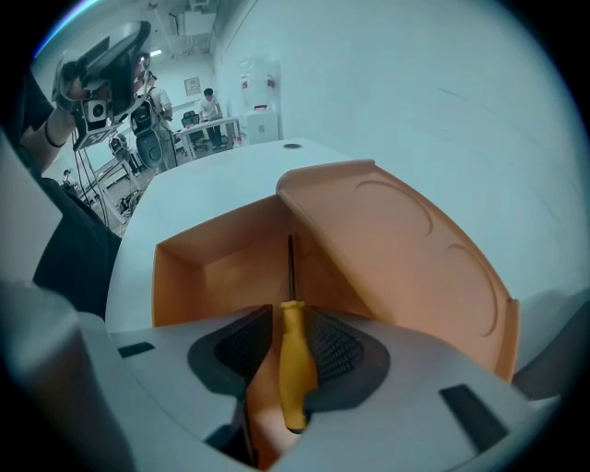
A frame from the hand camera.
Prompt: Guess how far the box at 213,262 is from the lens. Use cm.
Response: around 17.1 cm

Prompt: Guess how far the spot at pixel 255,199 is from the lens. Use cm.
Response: around 24.5 cm

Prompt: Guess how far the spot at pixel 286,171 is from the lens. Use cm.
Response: around 31.5 cm

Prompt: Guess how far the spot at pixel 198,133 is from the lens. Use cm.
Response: around 273.6 cm

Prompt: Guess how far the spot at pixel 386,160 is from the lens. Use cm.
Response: around 47.0 cm

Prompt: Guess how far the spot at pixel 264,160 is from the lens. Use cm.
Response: around 35.5 cm

